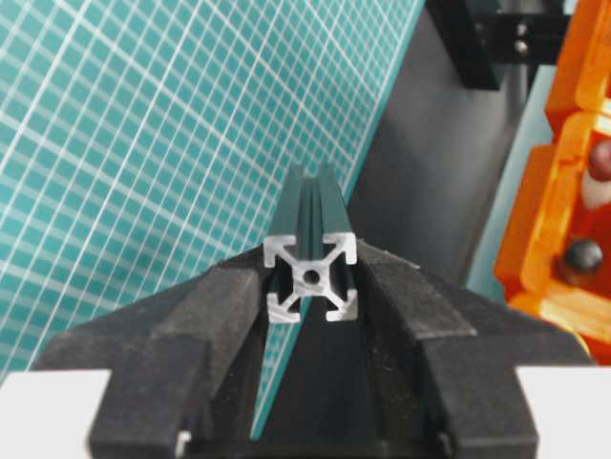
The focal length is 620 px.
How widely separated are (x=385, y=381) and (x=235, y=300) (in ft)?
0.102

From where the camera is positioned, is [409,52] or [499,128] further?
[499,128]

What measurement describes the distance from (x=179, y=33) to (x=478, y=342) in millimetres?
237

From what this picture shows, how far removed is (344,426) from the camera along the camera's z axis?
0.507 meters

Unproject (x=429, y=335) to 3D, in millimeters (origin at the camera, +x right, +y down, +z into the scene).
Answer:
(19, 14, 91)

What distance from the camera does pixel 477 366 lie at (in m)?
0.081

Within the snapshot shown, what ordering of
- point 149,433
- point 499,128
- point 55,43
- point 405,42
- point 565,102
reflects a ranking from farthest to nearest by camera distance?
1. point 499,128
2. point 405,42
3. point 565,102
4. point 55,43
5. point 149,433

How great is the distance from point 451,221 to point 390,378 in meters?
0.538

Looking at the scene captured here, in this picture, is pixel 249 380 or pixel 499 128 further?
pixel 499 128

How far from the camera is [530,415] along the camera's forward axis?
0.078 metres

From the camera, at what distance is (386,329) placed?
10.7 centimetres

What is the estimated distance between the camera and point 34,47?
0.228 m

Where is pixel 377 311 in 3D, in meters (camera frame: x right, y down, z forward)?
(0.014, 0.013, 0.115)

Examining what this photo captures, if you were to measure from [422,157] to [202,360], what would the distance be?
478 mm

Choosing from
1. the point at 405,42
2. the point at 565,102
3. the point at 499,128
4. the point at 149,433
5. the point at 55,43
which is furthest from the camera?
the point at 499,128

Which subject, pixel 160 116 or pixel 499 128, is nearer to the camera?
pixel 160 116

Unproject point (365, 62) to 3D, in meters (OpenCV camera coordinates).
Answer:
(0.042, -0.118, 0.416)

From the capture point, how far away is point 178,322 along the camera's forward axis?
93 mm

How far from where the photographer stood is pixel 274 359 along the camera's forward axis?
0.398m

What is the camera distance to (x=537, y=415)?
0.078 meters

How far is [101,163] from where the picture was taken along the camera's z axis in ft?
0.863

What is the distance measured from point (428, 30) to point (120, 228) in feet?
1.062

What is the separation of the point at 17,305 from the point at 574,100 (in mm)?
291
